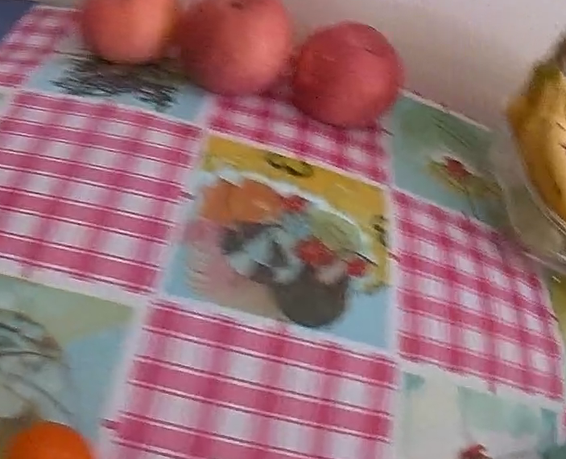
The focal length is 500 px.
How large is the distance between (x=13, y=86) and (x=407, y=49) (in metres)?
0.30

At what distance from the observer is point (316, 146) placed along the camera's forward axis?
0.33 m

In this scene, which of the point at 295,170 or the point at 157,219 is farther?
the point at 295,170

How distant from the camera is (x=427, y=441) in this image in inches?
8.74

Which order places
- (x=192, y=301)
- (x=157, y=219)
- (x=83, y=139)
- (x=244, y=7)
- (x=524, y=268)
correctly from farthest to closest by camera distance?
1. (x=524, y=268)
2. (x=244, y=7)
3. (x=83, y=139)
4. (x=157, y=219)
5. (x=192, y=301)

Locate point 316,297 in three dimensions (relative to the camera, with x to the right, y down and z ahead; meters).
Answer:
(0.017, 0.034, 0.249)

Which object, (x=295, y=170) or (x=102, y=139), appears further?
(x=295, y=170)

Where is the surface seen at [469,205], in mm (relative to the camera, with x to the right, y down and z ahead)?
(138, -22, 347)

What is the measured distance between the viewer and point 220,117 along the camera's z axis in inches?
12.51

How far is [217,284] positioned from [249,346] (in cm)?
3.4

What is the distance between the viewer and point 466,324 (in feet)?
0.88

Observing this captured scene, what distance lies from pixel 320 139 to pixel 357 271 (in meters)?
0.11

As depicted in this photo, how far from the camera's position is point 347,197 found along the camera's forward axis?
30.1 centimetres

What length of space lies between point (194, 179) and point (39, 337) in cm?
12.1

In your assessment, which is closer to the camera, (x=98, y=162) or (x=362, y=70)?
(x=98, y=162)

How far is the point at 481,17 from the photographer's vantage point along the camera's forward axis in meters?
0.36

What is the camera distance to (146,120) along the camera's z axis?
0.29 m

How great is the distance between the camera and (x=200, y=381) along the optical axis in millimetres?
207

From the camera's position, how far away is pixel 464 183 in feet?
1.18

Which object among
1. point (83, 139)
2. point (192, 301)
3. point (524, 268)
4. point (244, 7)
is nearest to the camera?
point (192, 301)

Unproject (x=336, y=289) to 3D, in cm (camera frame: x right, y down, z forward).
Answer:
(2.8, 3.1, 25.5)

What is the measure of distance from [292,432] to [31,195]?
0.18 meters

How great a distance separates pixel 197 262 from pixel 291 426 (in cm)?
9.1
